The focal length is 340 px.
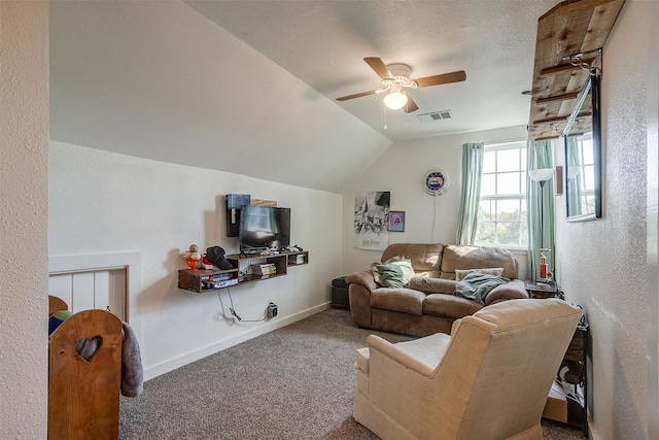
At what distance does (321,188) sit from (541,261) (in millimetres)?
3008

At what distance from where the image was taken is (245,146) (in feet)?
11.0

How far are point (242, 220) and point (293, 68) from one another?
1562 millimetres

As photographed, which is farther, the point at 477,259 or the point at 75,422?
the point at 477,259

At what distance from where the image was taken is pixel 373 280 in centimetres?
428

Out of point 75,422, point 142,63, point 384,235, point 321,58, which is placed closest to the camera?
point 75,422

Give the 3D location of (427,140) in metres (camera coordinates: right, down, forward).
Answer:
(1.46, -1.17, 4.96)

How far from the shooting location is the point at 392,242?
5.21m

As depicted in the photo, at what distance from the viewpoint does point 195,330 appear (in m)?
3.20

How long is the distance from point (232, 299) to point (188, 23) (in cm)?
256

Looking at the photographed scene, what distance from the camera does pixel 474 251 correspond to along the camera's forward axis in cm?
434

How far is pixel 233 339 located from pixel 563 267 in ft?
11.3

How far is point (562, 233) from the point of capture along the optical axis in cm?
340

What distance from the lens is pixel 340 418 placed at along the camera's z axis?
2.25 meters

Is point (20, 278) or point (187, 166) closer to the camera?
point (20, 278)

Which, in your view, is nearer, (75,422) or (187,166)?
(75,422)

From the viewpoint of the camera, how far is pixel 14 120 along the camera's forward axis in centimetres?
88

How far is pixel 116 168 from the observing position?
2.63m

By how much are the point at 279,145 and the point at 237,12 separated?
5.50 feet

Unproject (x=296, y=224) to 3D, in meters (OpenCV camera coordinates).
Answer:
(-0.46, 0.06, 4.57)

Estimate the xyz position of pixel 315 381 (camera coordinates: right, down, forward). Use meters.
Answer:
(-0.11, 1.33, 2.76)

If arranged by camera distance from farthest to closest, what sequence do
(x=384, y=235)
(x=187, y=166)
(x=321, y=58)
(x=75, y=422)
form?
(x=384, y=235) → (x=187, y=166) → (x=321, y=58) → (x=75, y=422)

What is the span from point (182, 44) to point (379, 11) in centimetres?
127
